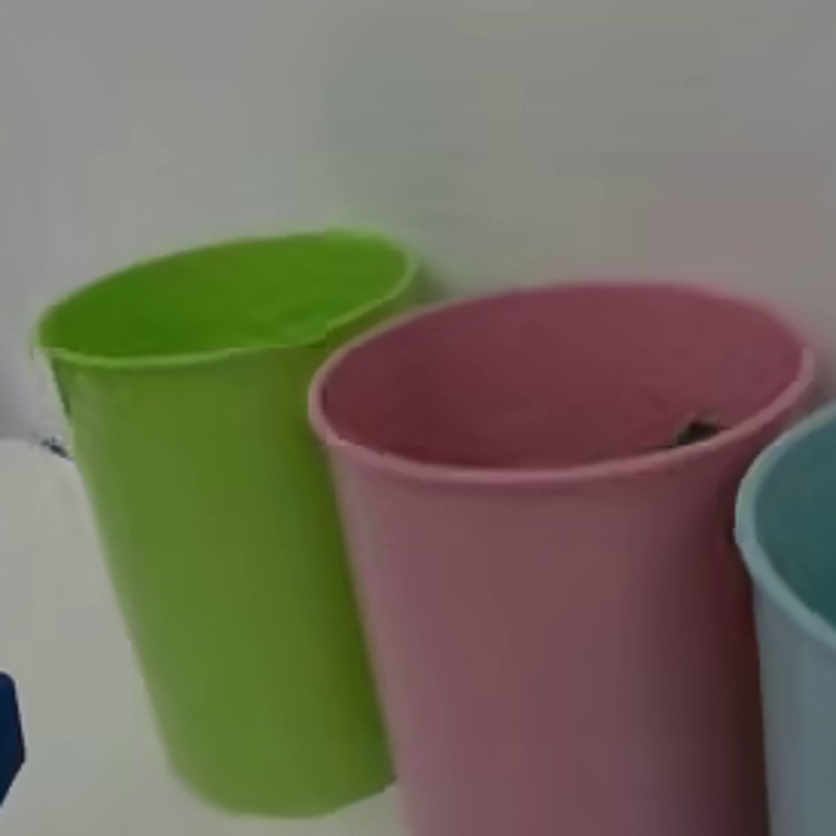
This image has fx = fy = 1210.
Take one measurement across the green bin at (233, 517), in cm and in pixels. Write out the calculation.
Actual size ≈ 27.1 cm
Edge pixels: (213, 245), (387, 782)
Apparent size = √((387 − 213)² + (782 − 245)²) = 564 px
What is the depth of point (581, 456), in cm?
48.0
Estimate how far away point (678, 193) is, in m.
0.447
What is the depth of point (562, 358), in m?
0.469
